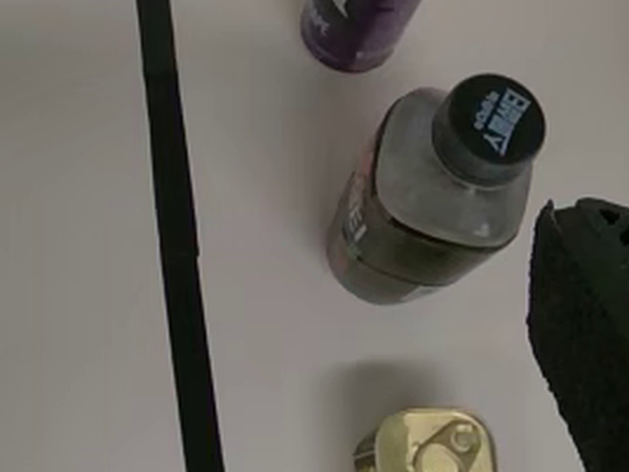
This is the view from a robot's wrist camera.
the black-capped bottle at (x=435, y=198) depth value (centimeters) = 36.9
camera-to-point (x=569, y=447) distance (centimeters) = 48.3
camera depth of point (x=505, y=336) (centimeters) = 49.5
point (x=181, y=360) → the black-capped bottle at (x=435, y=198) length (centimeters) = 16.3
camera depth of point (x=303, y=426) (centimeters) = 46.0
point (x=24, y=36) depth from viewpoint (centimeters) = 49.4
depth to point (x=217, y=430) (centimeters) = 45.1
point (x=181, y=360) range from camera (centimeters) = 45.8
